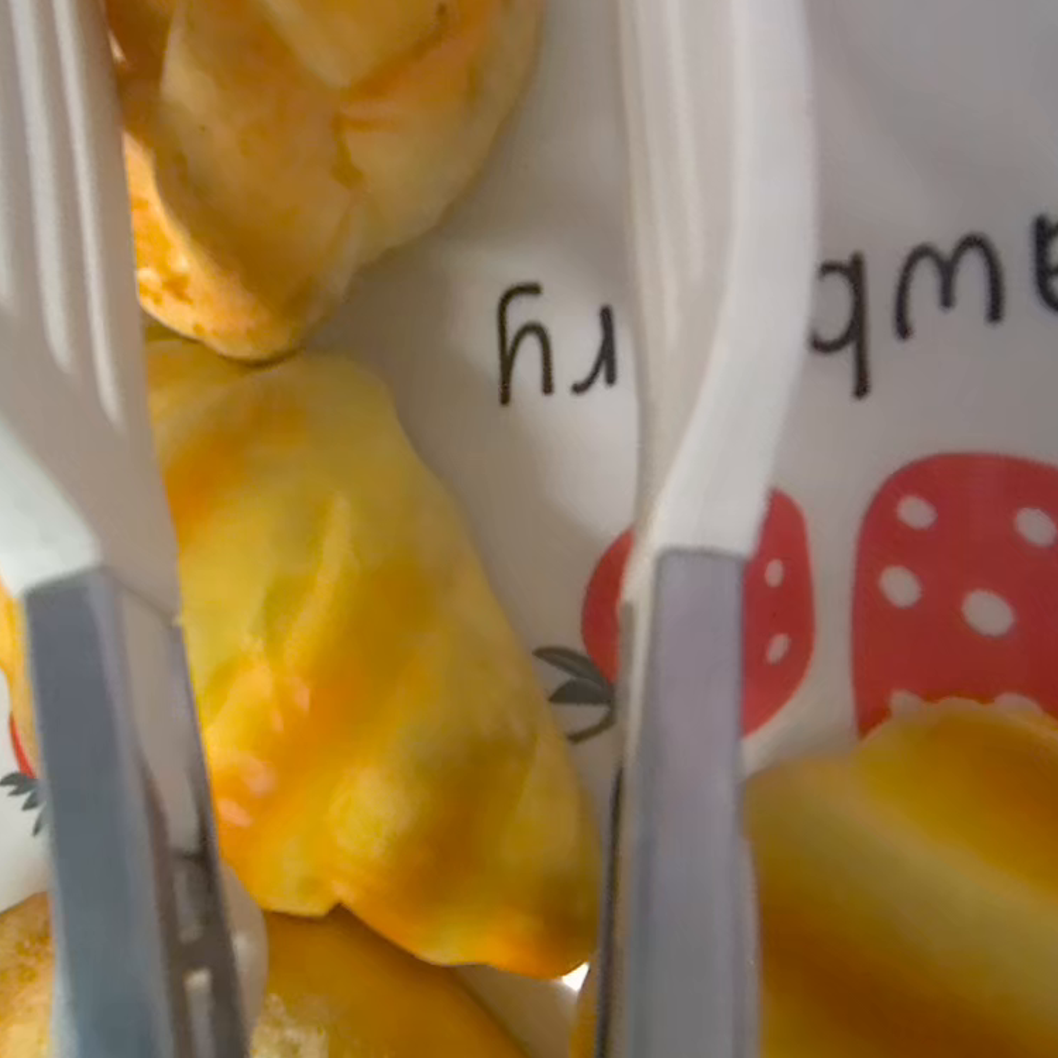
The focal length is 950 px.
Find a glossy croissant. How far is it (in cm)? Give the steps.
Pixel: (390, 768)
Opposite edges: (327, 355), (428, 959)
Size in pixels = sqrt((428 - 327)^2 + (959 - 355)^2) = 612 px
Real size ≈ 7.8 cm
Distance from the camera = focal length * real size / size in pixels = 950 * 7.8 / 612 = 12.1 cm
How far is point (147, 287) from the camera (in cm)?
13.0
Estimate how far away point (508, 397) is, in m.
0.144
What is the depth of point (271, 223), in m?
0.115
